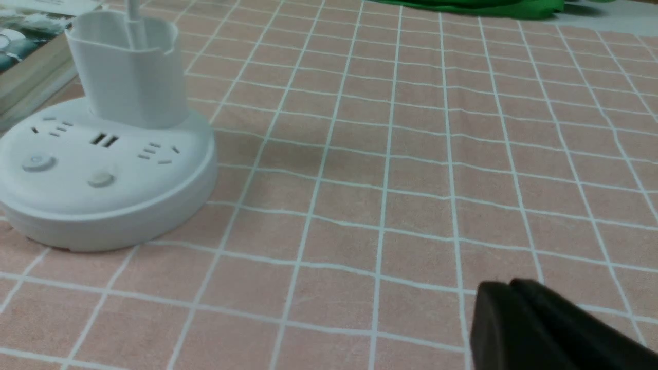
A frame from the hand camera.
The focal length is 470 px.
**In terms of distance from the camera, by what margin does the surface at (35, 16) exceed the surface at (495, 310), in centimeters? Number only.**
30.4

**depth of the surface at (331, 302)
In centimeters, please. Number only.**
26.4

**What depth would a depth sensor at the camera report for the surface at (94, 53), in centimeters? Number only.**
28.1

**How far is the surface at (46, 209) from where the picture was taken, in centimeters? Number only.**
25.9

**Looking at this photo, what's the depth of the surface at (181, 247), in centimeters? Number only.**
28.1

